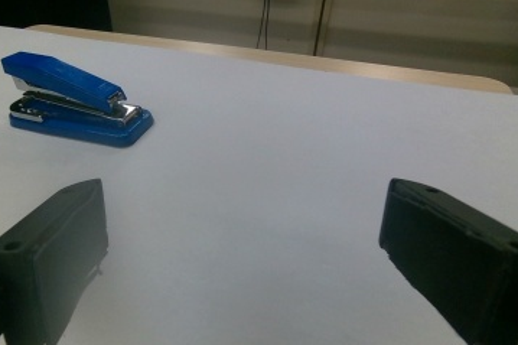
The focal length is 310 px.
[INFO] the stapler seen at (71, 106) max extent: 0.121m.
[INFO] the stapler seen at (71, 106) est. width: 0.058m.
